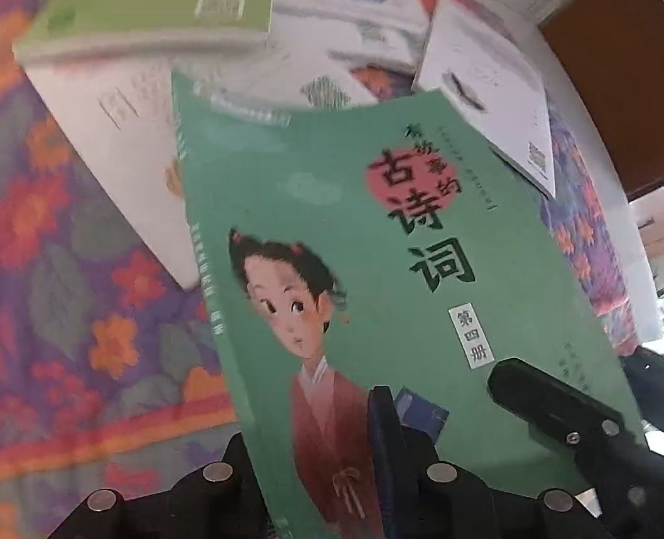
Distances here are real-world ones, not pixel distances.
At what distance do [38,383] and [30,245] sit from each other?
0.213 feet

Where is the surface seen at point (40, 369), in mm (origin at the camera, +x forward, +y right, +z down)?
(130, -128, 40)

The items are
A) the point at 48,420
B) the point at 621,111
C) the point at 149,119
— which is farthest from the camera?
the point at 621,111

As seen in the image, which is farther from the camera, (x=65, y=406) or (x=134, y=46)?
(x=134, y=46)

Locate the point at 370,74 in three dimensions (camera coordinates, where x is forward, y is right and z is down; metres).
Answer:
(0.261, 0.028, -0.145)

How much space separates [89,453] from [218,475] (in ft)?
0.327

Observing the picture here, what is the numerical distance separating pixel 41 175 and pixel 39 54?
0.099 m

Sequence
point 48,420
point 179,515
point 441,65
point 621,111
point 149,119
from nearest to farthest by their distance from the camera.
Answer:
1. point 179,515
2. point 48,420
3. point 149,119
4. point 441,65
5. point 621,111

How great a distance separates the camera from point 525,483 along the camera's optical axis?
12.2cm

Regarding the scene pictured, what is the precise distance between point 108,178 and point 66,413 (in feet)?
0.378

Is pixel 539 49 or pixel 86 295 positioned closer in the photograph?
pixel 86 295

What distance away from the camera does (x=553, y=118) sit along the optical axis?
38.2cm

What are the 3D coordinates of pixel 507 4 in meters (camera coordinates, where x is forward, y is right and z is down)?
(0.493, 0.292, -0.454)

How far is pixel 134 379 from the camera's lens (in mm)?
148

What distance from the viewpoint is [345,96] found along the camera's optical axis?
24.0 cm

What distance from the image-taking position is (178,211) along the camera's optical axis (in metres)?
0.180

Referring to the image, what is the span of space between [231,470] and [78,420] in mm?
103

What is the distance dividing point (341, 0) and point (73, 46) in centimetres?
20.1

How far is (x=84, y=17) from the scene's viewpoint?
176 millimetres

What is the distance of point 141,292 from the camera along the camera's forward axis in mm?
161

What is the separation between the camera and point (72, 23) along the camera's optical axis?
0.173m

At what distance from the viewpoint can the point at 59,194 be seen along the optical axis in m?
0.156

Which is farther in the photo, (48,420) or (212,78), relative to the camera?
(212,78)
